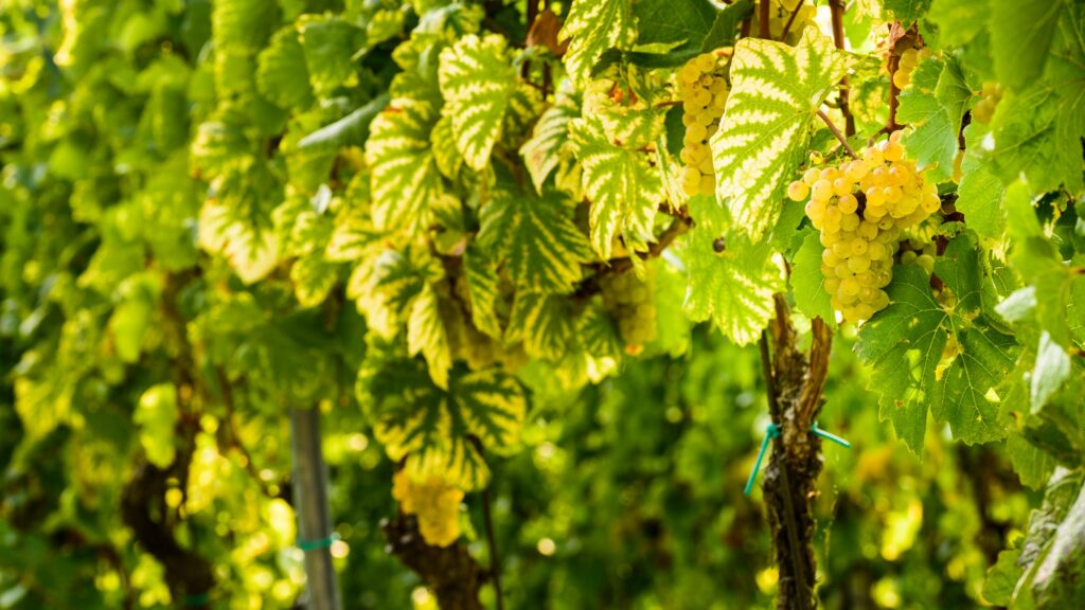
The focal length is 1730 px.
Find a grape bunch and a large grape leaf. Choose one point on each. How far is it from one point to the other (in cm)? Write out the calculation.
Grape bunch: pixel (864, 222), depth ≈ 108.3 cm
Large grape leaf: pixel (938, 352), depth ≈ 114.4 cm
Gap in the image plane ≈ 10.2 cm
Depth gap = 114.4 − 108.3 = 6.1 cm
Distance = √(gap in the image plane² + depth gap²) = √(10.2² + 6.1²) = 11.9 cm
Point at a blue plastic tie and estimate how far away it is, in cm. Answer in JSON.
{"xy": [776, 434], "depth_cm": 148.0}
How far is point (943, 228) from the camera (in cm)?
114.7
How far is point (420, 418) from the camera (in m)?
1.76
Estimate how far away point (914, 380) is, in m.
1.15
